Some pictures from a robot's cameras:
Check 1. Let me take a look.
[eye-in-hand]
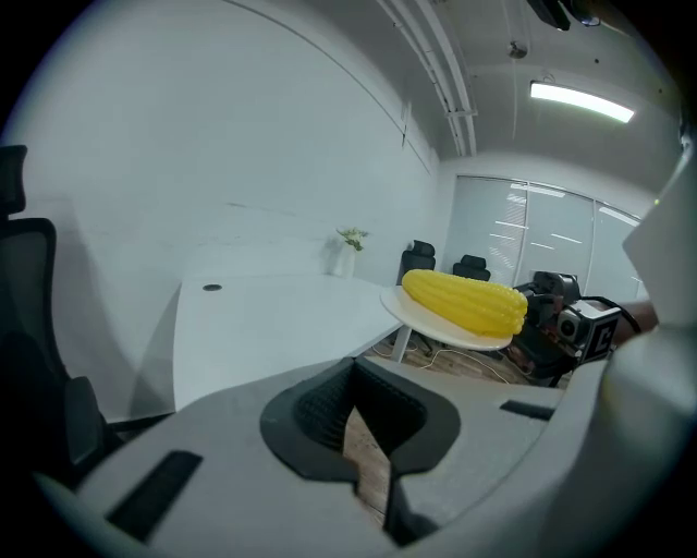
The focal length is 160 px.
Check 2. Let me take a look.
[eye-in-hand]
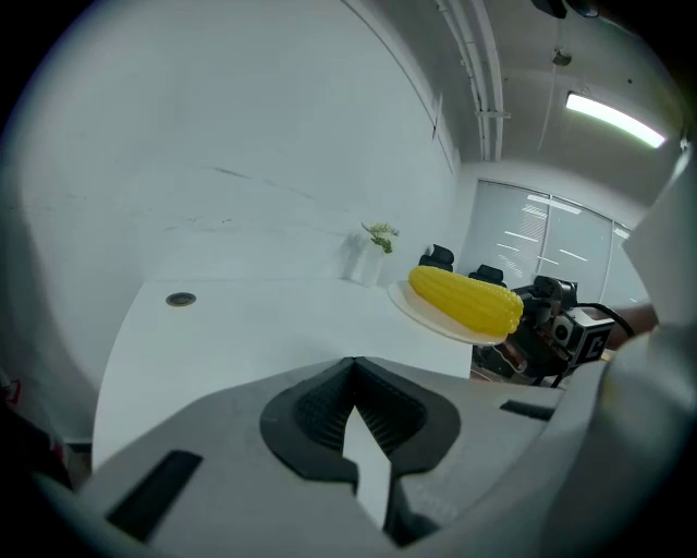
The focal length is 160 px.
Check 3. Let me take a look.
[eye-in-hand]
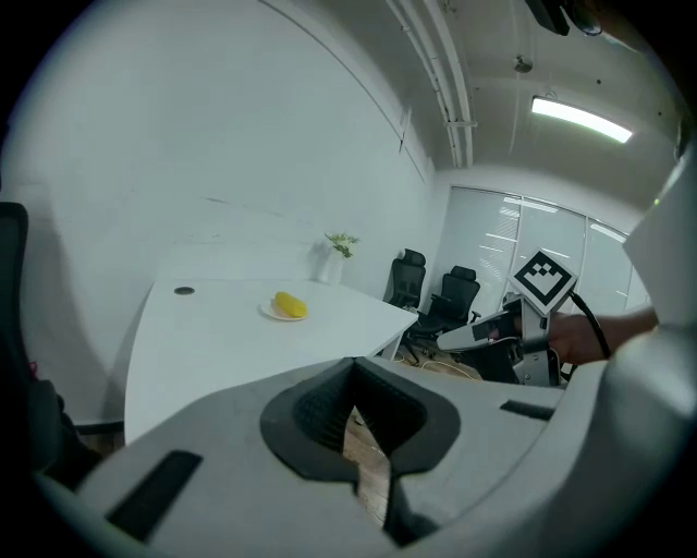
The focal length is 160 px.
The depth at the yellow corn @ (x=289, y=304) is 46.9 centimetres.
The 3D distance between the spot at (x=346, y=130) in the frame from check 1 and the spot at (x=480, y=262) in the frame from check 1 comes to 238.9 centimetres.
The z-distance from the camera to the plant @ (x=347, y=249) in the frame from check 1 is 102.8 centimetres.
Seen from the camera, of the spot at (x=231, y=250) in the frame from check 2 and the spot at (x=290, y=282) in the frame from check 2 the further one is the spot at (x=290, y=282) in the frame from check 2.
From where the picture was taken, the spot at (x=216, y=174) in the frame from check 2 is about 33.1 centimetres away.
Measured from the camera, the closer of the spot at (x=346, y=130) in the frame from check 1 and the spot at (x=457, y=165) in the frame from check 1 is the spot at (x=346, y=130) in the frame from check 1.
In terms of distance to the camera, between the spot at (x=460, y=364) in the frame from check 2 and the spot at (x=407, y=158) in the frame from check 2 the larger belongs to the spot at (x=407, y=158) in the frame from check 2.
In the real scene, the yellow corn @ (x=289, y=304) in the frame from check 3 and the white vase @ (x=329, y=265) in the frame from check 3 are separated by 58.1 centimetres, point to point.
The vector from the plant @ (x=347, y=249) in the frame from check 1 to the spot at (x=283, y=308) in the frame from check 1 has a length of 64.1 centimetres.
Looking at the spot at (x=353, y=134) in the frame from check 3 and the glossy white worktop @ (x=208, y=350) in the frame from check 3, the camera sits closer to the glossy white worktop @ (x=208, y=350) in the frame from check 3.
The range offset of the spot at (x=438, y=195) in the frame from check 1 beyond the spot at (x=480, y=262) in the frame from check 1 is 41.5 centimetres.
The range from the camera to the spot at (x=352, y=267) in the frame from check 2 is 88.0 centimetres.
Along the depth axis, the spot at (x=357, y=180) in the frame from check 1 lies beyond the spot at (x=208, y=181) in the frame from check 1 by 59.9 centimetres.
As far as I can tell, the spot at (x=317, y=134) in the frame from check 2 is 48.9 centimetres from the camera.
